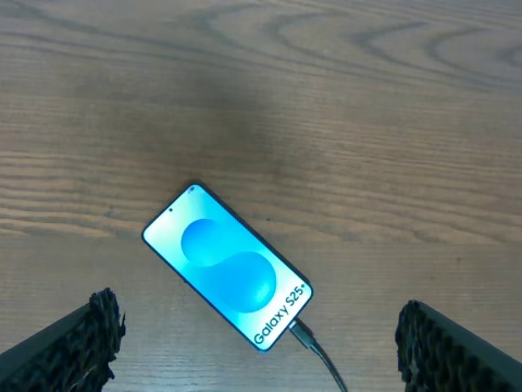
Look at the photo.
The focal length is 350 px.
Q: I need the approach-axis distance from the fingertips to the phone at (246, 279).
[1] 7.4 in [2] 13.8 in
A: [1] 7.4 in
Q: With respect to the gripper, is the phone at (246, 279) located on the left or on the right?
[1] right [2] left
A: [2] left
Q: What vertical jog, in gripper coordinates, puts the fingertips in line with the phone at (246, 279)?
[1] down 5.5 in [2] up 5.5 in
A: [1] down 5.5 in
